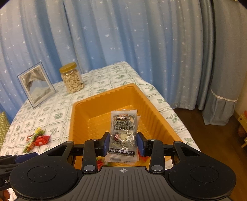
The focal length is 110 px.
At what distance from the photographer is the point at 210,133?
3.152ft

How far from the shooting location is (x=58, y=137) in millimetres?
330

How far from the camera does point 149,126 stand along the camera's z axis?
10.83 inches

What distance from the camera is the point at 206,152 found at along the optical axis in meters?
0.828

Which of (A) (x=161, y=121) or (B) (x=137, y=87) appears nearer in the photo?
(A) (x=161, y=121)

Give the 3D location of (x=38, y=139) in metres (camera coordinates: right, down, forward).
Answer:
(-0.284, 0.109, 0.297)

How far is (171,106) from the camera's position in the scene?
130.5cm

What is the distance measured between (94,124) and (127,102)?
0.127 meters

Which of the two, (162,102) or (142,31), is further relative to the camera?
(142,31)

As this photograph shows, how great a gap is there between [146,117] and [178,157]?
0.219 meters

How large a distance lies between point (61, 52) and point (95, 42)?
0.249 meters

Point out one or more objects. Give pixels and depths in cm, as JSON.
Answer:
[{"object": "orange tray", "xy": [108, 96], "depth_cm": 35.7}]

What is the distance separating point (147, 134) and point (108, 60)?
2.211 feet

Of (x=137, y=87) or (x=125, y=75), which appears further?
(x=125, y=75)

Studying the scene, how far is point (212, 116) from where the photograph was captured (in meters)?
0.968

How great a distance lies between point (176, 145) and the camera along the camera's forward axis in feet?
0.264

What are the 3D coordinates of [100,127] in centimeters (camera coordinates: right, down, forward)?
(-6.6, 5.9, 33.3)

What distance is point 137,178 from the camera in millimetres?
49
